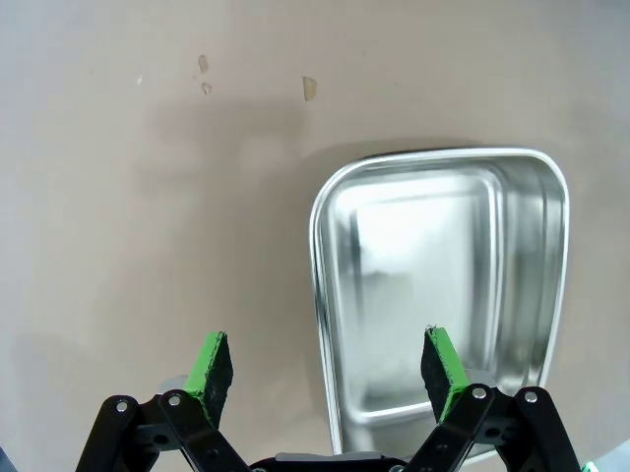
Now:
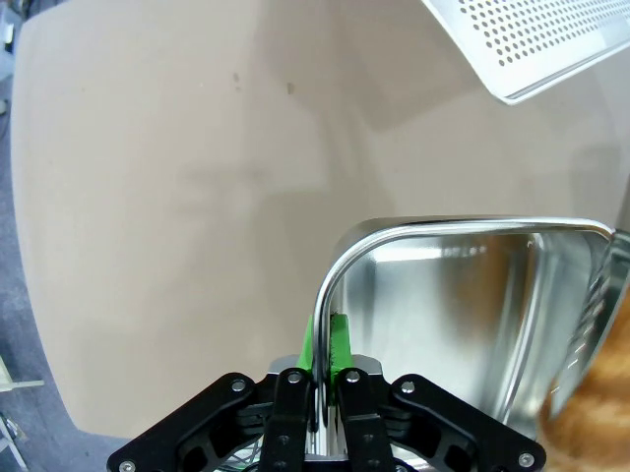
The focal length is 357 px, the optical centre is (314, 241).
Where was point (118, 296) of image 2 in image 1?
[54, 403]
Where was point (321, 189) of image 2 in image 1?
[361, 281]
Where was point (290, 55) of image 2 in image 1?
[312, 17]
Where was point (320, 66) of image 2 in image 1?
[370, 42]
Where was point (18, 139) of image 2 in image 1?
out of view
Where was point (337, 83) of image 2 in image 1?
[401, 78]
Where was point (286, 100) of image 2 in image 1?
[302, 108]
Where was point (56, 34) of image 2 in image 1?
out of view
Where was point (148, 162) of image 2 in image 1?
[57, 221]
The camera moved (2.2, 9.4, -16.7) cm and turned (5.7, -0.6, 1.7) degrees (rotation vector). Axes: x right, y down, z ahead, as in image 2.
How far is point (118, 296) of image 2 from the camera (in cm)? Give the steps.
Match in image 1: (54, 403)
Lens distortion: too large to triangulate
Estimated depth ≈ 36.7 cm
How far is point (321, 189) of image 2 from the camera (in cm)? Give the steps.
Match in image 1: (361, 281)
Lens distortion: small
Corrected for the turn = (361, 281) rotated by (-5.7, 0.6, -1.7) degrees = (367, 316)
Disparity in y = 316 - 189 = 127 px
Pixels from centre = 316 - 241 = 75 px
Depth = (focal length · move down - pixels from centre · move ahead) / disparity = (357 · 9.4 - 75 · (-16.7)) / 127 = (3355.8 - (-1252.5)) / 127 = 4608.3 / 127 = 36.3 cm
